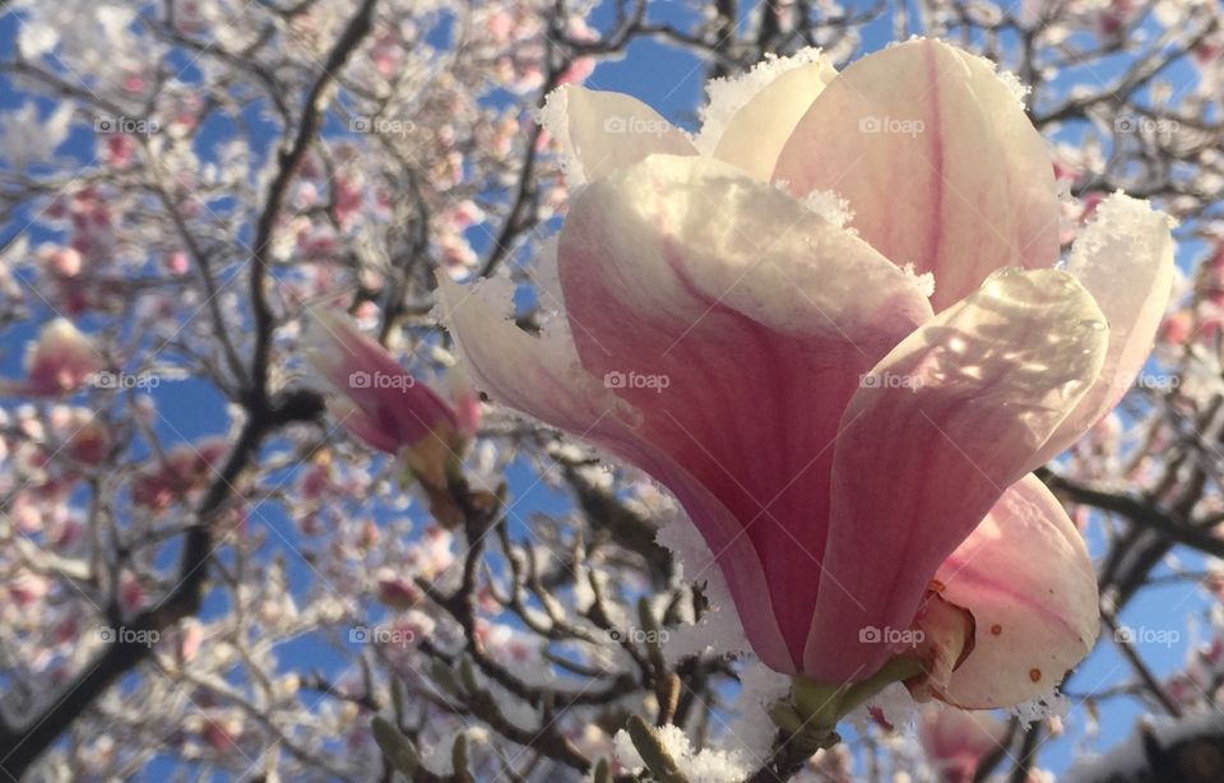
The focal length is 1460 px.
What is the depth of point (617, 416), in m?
0.210
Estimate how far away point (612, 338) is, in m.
0.203
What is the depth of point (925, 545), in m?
0.209
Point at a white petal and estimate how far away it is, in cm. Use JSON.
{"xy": [607, 131], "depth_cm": 22.2}
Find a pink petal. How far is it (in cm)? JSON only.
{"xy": [735, 347], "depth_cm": 20.4}
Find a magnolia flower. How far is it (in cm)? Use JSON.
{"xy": [843, 356], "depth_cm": 20.0}
